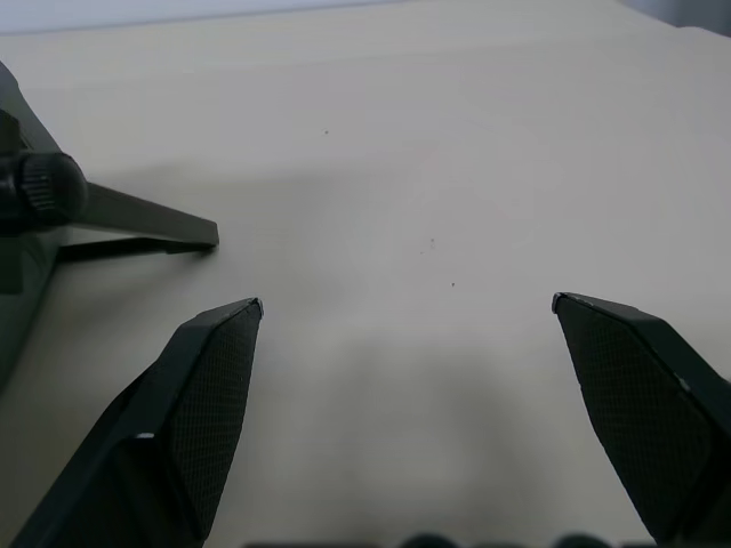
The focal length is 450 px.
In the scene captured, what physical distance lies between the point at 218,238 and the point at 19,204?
119 millimetres

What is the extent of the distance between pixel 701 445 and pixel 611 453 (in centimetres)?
2.3

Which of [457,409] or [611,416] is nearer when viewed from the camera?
[611,416]

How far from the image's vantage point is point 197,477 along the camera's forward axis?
67 mm

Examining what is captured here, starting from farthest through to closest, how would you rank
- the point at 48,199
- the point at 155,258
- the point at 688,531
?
the point at 155,258, the point at 48,199, the point at 688,531

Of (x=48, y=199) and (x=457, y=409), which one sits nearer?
(x=48, y=199)

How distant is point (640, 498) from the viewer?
0.073 m

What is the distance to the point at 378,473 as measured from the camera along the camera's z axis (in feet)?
0.408

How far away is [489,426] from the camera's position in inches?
5.09

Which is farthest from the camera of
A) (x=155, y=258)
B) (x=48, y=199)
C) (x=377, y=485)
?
(x=155, y=258)

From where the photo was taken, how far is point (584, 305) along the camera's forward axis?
91 millimetres

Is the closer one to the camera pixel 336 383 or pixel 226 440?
pixel 226 440

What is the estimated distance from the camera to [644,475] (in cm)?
7.1

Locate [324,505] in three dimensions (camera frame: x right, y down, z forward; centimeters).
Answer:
(-0.9, 6.1, 11.8)

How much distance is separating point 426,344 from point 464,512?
54 mm

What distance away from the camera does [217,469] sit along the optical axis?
7.5 centimetres

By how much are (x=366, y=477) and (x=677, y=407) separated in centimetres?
8.3

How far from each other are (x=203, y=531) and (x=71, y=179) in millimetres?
73

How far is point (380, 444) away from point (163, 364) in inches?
3.13

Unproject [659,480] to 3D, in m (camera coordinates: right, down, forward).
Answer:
(0.046, 0.031, 0.068)

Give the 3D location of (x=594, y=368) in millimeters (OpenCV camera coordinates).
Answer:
(46, 18, 87)

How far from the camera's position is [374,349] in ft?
0.504

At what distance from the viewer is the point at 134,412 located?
0.061m
